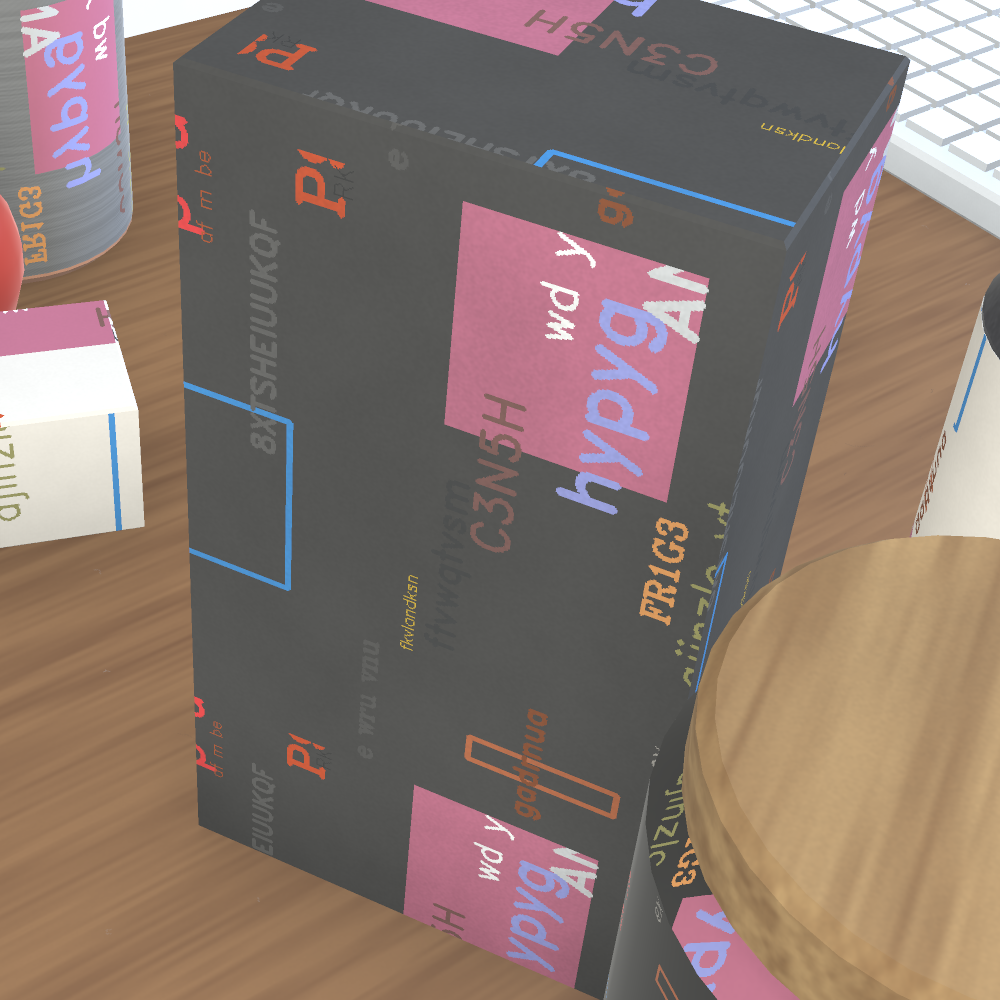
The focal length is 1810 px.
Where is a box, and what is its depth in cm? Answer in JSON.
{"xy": [496, 420], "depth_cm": 27.9}
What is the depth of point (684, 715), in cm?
24.1
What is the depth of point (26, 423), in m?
0.416
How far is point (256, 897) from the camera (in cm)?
36.6
